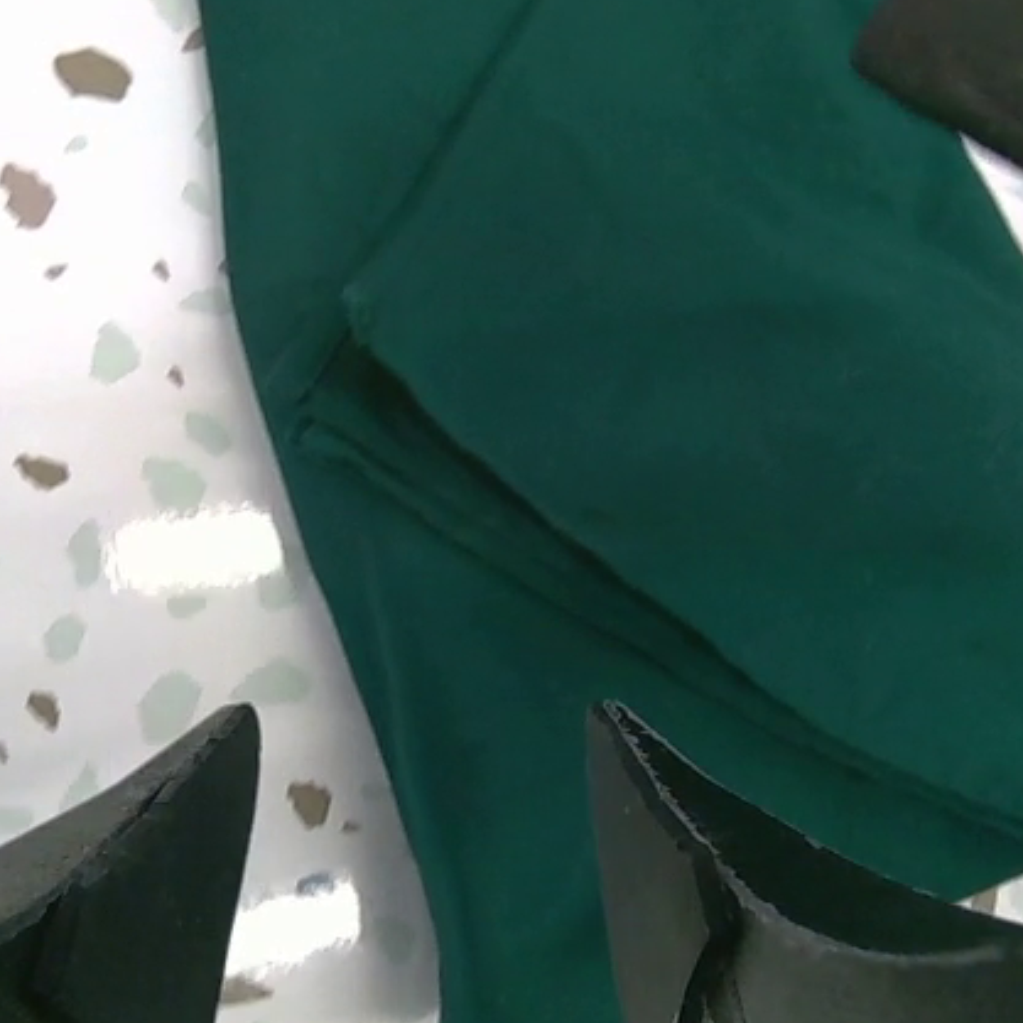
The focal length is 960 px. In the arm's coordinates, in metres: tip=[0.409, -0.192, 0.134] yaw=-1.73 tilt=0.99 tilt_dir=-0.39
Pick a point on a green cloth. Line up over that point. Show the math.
Green cloth: at (661, 364)
Spot straight below the gripper: (297, 690)
Error right in the picture: about 0.096 m
Error up in the picture: about 0.091 m
Picture right, in the arm's axes = (cos(yaw), sin(yaw)) = (cos(-1.73), sin(-1.73)) = (-0.159, -0.987)
Picture up, in the arm's axes = (-sin(yaw), cos(yaw)) = (0.987, -0.159)
Move = error right * picture right + error up * picture up = 0.096 * (-0.159, -0.987) + 0.091 * (0.987, -0.159) = (0.075, -0.109) m
Goal = tip + move = (0.409, -0.192) + (0.075, -0.109) = (0.484, -0.301) m
Distance to move = sqrt(0.075^2 + (-0.109)^2) = 0.132 m
Lined up before moving (within 0.02 m)? 0.132 >= 0.02, so no
